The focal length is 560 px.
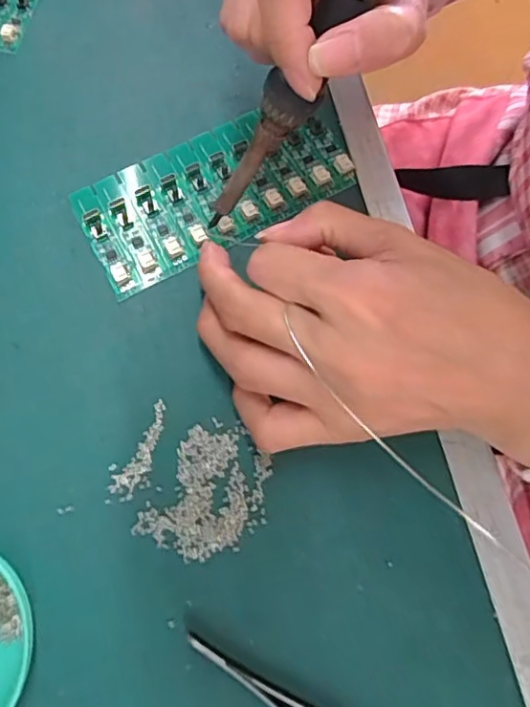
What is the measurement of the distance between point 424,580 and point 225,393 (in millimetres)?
101

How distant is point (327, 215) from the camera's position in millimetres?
232

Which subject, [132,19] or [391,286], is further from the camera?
[132,19]

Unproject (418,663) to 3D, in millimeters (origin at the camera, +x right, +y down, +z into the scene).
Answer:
(51, 106, 248)

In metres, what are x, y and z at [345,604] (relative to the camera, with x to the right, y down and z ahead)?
(0.026, 0.089, 0.250)

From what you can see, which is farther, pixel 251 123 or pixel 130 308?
pixel 251 123

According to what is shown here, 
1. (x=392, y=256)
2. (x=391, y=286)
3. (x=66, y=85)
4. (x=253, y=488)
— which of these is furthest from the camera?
(x=66, y=85)

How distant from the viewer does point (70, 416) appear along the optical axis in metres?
0.245

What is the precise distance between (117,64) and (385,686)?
307mm

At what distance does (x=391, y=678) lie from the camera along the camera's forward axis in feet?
0.806

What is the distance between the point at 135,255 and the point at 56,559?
0.425 ft

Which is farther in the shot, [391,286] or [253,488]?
[253,488]

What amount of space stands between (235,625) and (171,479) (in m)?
0.055

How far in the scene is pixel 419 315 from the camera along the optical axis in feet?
0.681

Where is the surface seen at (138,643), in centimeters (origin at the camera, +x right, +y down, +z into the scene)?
(-5.0, 10.3, 23.4)

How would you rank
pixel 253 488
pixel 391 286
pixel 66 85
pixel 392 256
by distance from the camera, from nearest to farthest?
pixel 391 286, pixel 392 256, pixel 253 488, pixel 66 85

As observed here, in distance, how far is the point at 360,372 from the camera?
0.681ft

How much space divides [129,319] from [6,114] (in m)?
0.137

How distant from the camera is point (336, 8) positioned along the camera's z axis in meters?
0.173

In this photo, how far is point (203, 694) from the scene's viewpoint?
0.771ft

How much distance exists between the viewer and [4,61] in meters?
0.271

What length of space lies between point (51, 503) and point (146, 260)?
109 mm

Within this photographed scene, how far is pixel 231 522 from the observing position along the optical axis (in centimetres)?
24.5
